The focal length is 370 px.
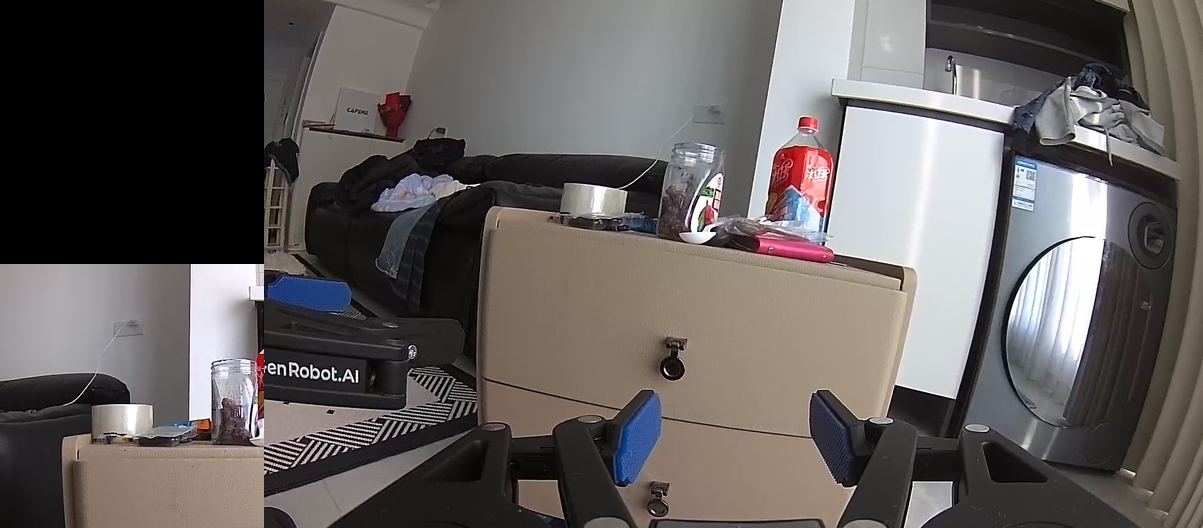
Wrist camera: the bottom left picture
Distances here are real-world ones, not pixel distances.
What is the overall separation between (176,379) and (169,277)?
0.58 m

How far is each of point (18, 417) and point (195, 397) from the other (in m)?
0.66

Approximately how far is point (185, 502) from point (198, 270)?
1.25 metres

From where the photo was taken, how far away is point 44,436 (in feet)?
3.62

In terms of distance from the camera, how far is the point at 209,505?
35.6cm

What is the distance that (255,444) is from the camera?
1.326ft

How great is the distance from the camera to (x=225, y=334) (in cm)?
136.8

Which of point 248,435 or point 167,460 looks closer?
point 167,460

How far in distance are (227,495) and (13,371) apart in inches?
84.48

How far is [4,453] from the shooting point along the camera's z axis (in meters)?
0.94

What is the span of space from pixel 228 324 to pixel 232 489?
1.11 metres

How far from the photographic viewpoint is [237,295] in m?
1.36

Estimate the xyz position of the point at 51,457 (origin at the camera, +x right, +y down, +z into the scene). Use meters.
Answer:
(-0.247, 0.178, 1.105)

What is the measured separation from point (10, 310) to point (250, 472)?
231.3cm

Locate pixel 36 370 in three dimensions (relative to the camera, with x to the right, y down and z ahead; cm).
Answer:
(-58.5, -17.4, 223.7)

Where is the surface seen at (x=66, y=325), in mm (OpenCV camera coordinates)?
(-396, -433, 2183)

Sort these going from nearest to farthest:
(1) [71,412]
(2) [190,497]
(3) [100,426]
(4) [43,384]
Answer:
(2) [190,497], (3) [100,426], (1) [71,412], (4) [43,384]

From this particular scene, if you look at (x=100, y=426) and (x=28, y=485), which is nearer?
(x=100, y=426)

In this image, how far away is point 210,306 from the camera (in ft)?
4.58

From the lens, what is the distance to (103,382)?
5.810 ft

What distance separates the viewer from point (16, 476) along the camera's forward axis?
95.8 centimetres

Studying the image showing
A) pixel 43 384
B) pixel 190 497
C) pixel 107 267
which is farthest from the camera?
pixel 107 267

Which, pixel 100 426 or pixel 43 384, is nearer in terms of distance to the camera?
pixel 100 426
